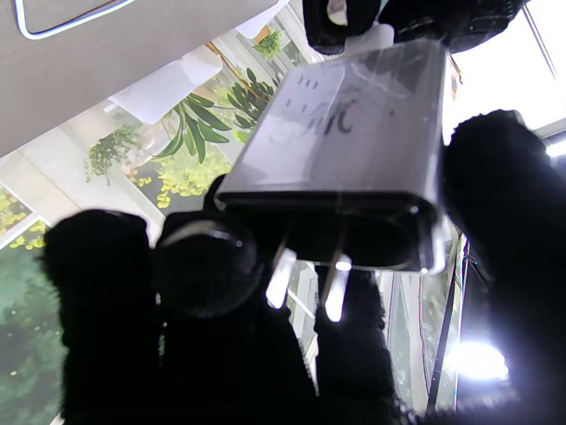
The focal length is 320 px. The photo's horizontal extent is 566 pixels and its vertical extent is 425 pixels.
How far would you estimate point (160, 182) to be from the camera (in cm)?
55.9

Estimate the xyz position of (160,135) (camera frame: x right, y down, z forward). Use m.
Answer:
(-0.229, -0.143, 0.578)

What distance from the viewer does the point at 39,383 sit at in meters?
0.375

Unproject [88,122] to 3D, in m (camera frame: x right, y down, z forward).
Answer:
(-0.309, -0.143, 0.482)

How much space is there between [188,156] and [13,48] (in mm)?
384

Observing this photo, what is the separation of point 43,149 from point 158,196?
184 millimetres

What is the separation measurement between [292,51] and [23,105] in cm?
86.7

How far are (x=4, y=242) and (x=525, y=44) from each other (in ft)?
9.989

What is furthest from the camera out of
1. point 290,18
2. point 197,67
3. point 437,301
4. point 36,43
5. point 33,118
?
point 437,301

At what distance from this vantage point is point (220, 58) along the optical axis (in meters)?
0.753

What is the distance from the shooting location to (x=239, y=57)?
0.810 m

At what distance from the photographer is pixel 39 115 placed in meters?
0.365

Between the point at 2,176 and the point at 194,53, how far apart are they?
1.512 feet

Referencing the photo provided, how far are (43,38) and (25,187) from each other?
0.783 ft

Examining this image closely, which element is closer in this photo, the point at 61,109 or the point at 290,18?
the point at 61,109

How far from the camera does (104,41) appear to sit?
1.115 feet

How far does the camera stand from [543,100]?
8.458ft

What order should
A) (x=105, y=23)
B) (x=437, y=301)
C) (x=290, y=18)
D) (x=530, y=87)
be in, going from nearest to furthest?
(x=105, y=23) < (x=290, y=18) < (x=437, y=301) < (x=530, y=87)

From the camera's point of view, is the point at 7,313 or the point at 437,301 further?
the point at 437,301

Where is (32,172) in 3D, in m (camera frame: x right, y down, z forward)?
(-0.347, -0.056, 0.413)

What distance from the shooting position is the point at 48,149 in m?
0.432

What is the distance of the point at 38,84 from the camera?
305mm

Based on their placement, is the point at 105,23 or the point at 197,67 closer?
the point at 105,23
